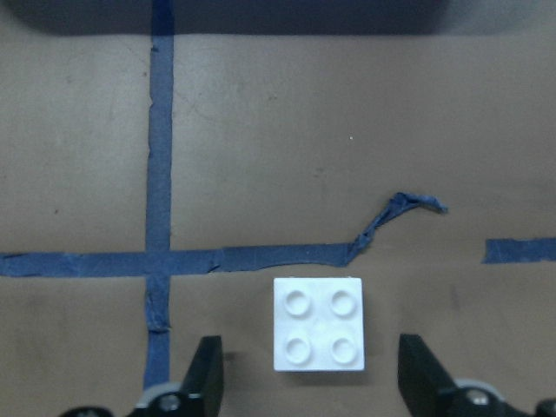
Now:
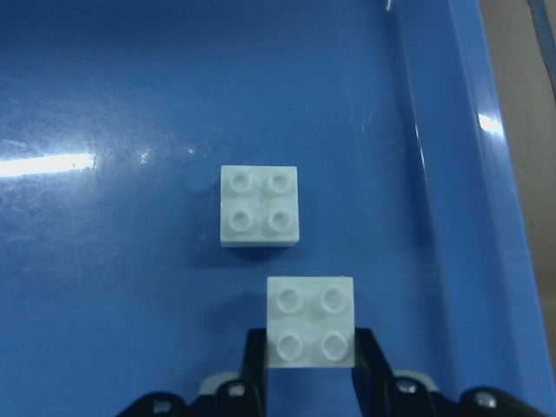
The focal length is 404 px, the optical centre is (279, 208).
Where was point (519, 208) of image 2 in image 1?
out of view
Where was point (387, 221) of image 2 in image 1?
out of view
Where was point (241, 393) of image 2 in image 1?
on the gripper
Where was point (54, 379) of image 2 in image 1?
out of view
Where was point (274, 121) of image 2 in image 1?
out of view
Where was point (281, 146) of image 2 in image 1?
out of view
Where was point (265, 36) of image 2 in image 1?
out of view
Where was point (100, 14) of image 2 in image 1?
out of view
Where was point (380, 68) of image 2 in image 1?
out of view
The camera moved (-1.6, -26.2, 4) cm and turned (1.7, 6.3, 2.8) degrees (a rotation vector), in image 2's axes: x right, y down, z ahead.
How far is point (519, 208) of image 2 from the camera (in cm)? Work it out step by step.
Same point in image 1: out of view, so can't triangulate
Depth ≈ 16.2 cm
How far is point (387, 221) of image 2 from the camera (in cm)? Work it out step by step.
Same point in image 1: out of view, so can't triangulate
Depth ≈ 18.8 cm
